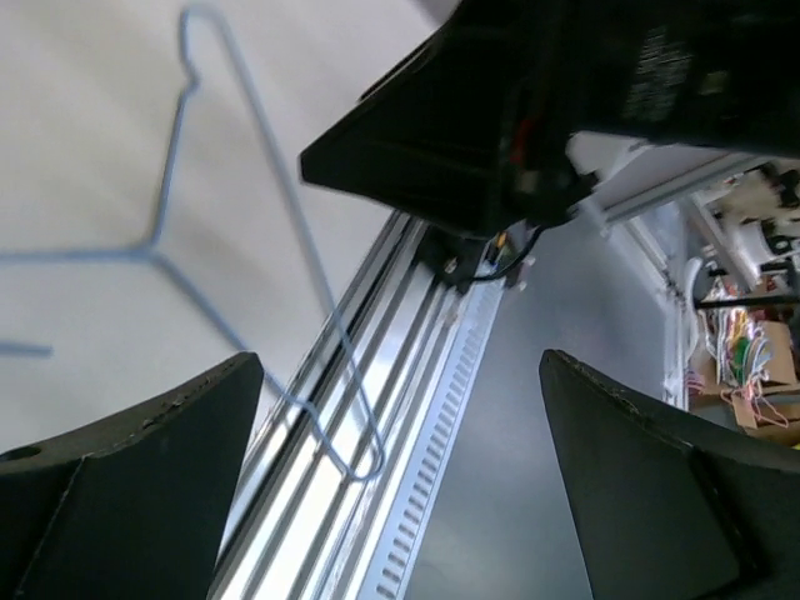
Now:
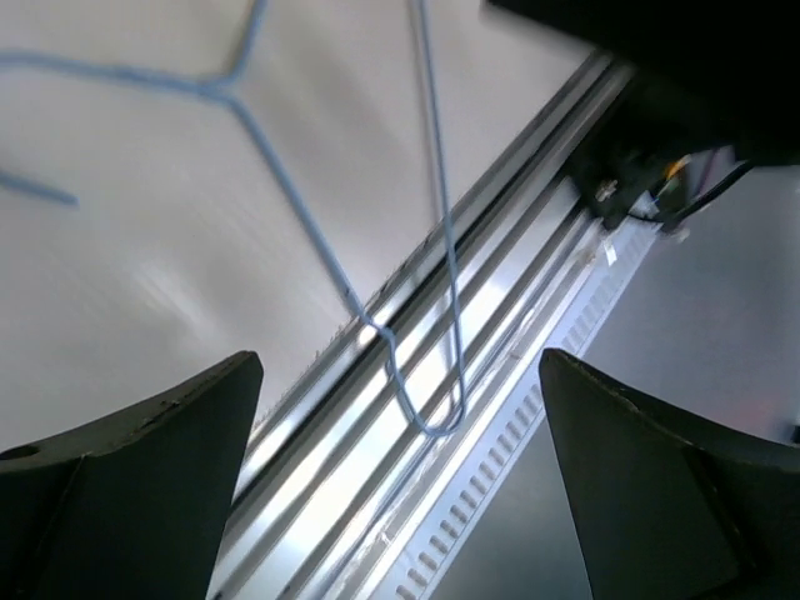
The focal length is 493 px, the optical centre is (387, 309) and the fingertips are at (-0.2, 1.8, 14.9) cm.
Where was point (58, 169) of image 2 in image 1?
[31, 330]
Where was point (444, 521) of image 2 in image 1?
[391, 553]
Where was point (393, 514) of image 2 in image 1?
[346, 554]
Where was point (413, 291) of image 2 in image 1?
[322, 371]
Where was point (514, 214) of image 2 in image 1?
[386, 298]
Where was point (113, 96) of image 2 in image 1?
[64, 271]
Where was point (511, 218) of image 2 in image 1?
[384, 301]
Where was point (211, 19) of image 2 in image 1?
[130, 209]
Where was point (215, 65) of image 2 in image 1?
[138, 237]
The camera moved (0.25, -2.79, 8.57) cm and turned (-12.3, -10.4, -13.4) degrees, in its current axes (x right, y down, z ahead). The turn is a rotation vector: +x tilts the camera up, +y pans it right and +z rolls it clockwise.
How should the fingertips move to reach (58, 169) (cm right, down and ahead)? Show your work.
Match in image 1: (31, 330)
Lens distortion: small
Corrected for the turn = (31, 330) rotated by (12.3, 10.4, 13.4) degrees = (160, 160)
Parallax in x = 160 - 58 = 102 px
Pixels from centre = 160 - 387 = -227 px
Depth = (focal length * move right - pixels from centre * move ahead) / parallax = (493 * 0.25 - (-227) * 8.57) / 102 = (123.25 - (-1945.39)) / 102 = 2068.64 / 102 = 20.3 cm
Right of the camera = (x - centre x) * depth / focal length = (58 - 387) * 20.3 / 493 = -13.5 cm
Down from the camera = (y - centre y) * depth / focal length = (169 - 309) * 20.3 / 493 = -5.8 cm
Offset = (right, down, depth) - fingertips = (-13.5, -5.8, 20.3) - (-0.2, 1.8, 14.9) = (-13.3, -7.6, 5.4) cm
If I closed now, would that point be between the fingertips? no
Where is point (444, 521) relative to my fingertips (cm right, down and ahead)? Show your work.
Match in image 1: (391, 553)
Lens distortion: small
Corrected for the turn = (391, 553) rotated by (12.3, 10.4, 13.4) degrees = (436, 439)
Parallax in y = 439 - 521 = -82 px
Pixels from centre = 439 - 309 = 130 px
Depth = (focal length * move down - pixels from centre * move ahead) / parallax = (493 * (-2.79) - 130 * 8.57) / (-82) = (-1375.47 - 1114.1) / (-82) = -2489.57 / (-82) = 30.4 cm
Right of the camera ≈ 3.6 cm
Down from the camera ≈ 13.2 cm
Offset = (right, down, depth) - fingertips = (3.6, 13.2, 30.4) - (-0.2, 1.8, 14.9) = (3.8, 11.4, 15.5) cm
If I closed now, would that point be between the fingertips? no
